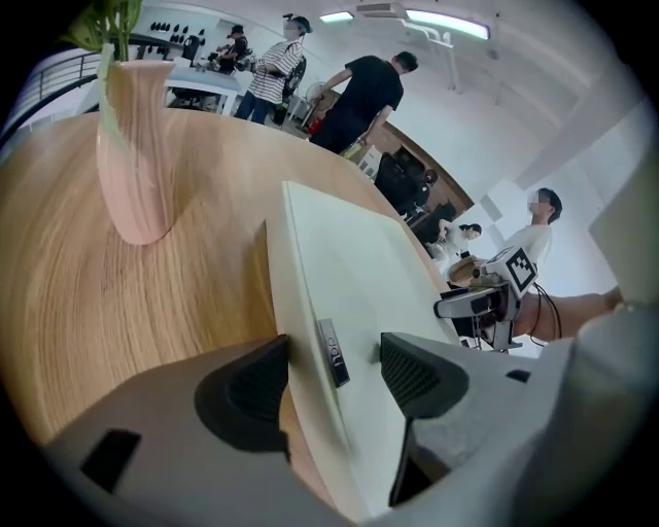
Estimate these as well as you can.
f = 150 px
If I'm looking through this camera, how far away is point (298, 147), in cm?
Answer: Looks like 39.7 cm.
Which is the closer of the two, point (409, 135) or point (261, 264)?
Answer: Going with point (261, 264).
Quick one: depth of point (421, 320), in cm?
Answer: Looks like 15.7 cm.
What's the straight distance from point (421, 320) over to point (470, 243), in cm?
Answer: About 296.2 cm apart.
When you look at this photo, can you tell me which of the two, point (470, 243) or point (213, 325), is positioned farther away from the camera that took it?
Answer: Point (470, 243) is deeper.
